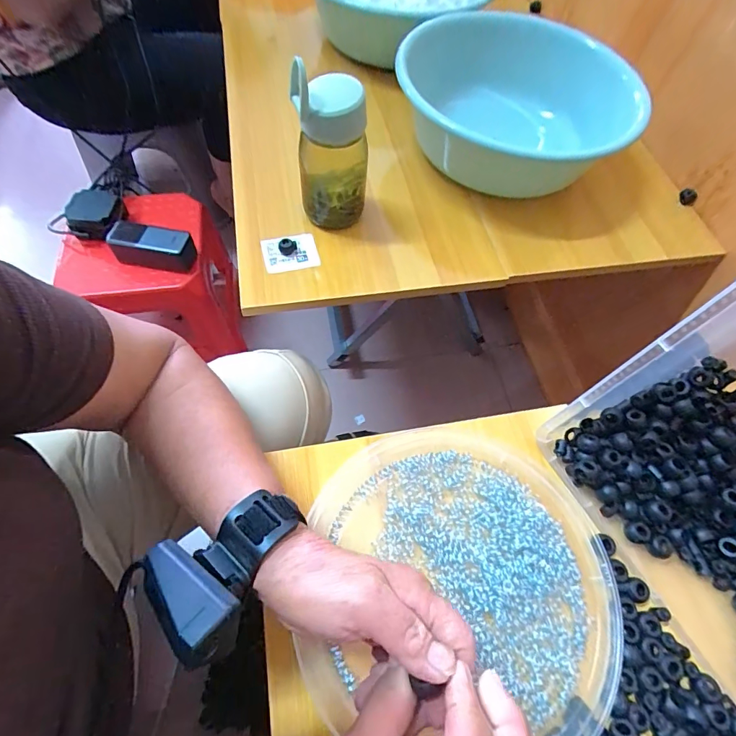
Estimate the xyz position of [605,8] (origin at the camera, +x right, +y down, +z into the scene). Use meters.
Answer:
(0.429, -0.651, 0.751)

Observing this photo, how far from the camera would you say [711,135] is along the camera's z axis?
0.53 meters

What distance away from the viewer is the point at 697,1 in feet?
1.74

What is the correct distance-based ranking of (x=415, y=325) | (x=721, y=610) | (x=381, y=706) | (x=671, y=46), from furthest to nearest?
(x=415, y=325) > (x=671, y=46) > (x=721, y=610) > (x=381, y=706)

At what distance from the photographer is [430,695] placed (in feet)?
0.72

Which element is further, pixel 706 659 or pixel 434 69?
pixel 434 69

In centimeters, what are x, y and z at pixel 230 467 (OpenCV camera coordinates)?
(-9.3, 6.7, 28.2)

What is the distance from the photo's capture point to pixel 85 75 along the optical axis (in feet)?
2.26

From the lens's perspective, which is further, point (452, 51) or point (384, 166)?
point (384, 166)

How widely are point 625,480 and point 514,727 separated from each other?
0.22 metres

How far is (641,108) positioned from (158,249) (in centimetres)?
68.4

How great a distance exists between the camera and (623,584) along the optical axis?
1.049 ft

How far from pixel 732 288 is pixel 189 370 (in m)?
0.35

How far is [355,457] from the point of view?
35.0 centimetres

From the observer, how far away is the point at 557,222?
61.3cm

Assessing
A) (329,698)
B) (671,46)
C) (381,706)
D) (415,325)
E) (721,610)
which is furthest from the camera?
(415,325)

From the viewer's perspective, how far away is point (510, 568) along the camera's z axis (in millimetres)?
315

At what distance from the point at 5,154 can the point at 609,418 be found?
1648mm

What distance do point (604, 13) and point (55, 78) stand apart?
95.7 cm

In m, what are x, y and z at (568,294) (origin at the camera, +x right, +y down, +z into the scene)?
(0.435, -0.159, 0.902)

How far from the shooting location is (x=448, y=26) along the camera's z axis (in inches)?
21.85

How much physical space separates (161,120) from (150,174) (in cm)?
46.8

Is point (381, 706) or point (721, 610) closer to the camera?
point (381, 706)
